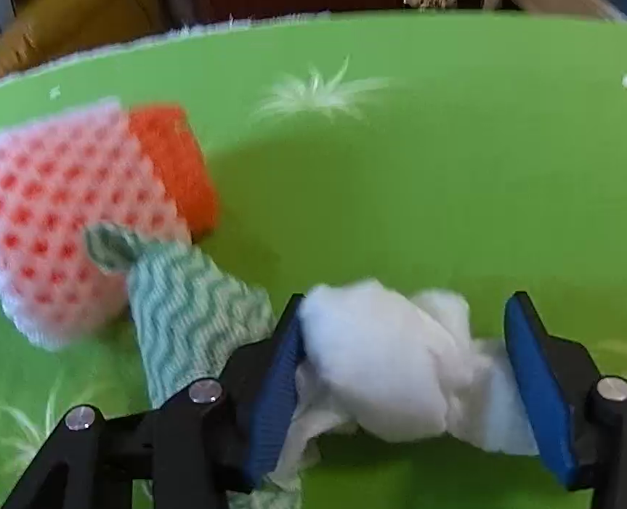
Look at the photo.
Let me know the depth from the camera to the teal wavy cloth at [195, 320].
11.3 cm

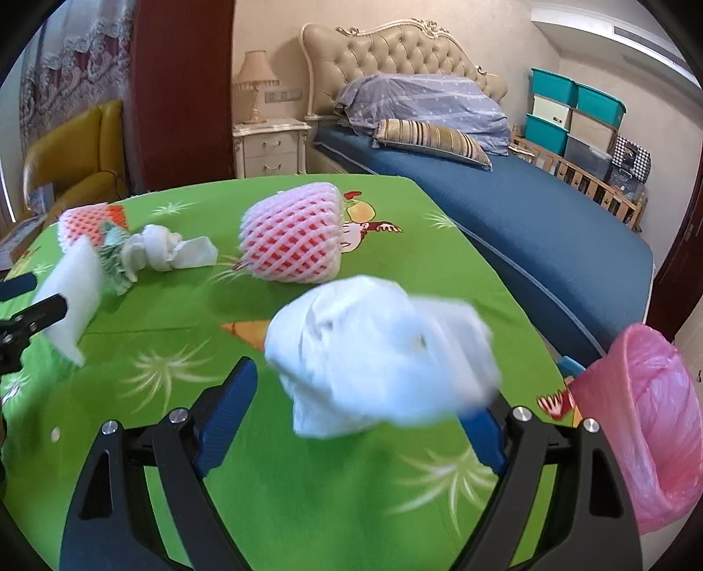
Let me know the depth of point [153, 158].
50.8 cm

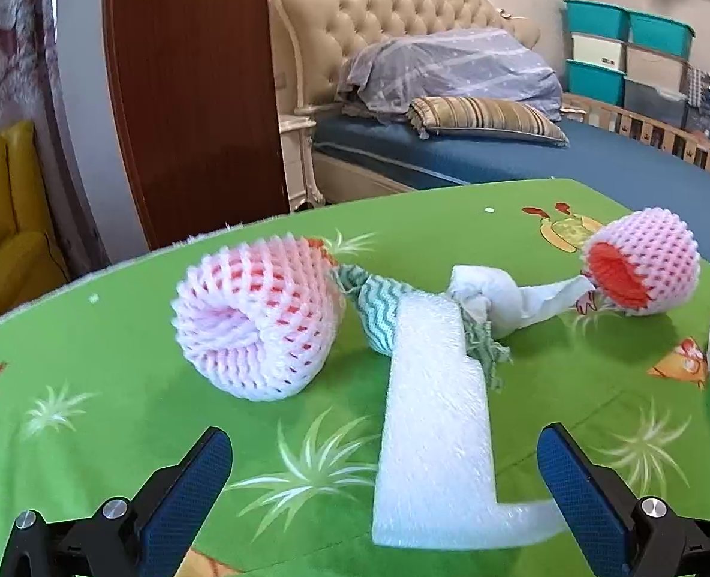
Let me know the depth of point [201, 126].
52.7 cm

